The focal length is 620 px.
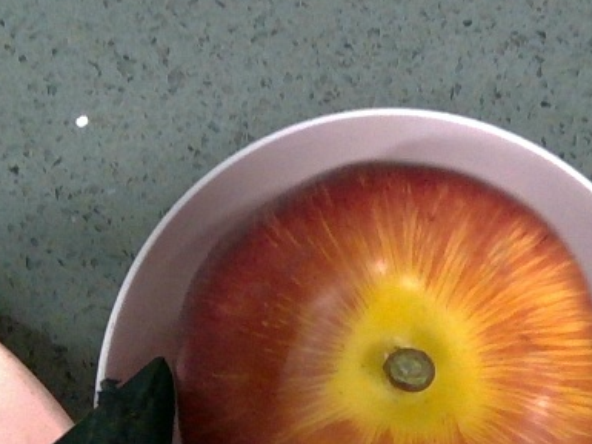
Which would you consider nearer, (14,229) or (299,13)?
(14,229)

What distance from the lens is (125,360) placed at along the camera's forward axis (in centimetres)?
10.6

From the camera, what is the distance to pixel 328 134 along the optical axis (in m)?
0.131

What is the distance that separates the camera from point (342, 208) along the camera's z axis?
9.3 cm

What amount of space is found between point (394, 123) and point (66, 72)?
0.101 m

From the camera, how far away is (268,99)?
182 mm

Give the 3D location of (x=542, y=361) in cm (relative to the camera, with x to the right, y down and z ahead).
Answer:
(3.5, 2.0, 8.5)

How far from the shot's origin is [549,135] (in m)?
0.181

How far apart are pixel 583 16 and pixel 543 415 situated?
16.2cm

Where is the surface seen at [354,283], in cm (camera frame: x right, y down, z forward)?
(0.8, 0.9, 8.8)

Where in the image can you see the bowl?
(296, 168)

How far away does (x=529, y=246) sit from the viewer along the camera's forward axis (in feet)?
0.305

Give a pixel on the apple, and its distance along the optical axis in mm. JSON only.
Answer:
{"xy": [395, 383], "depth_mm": 83}

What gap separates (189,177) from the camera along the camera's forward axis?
17.1 centimetres

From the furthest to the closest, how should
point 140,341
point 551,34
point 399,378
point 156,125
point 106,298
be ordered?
point 551,34 → point 156,125 → point 106,298 → point 140,341 → point 399,378

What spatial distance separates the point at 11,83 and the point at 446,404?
151mm

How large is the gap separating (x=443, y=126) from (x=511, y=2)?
9.7 cm

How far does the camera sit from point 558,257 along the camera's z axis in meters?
0.094
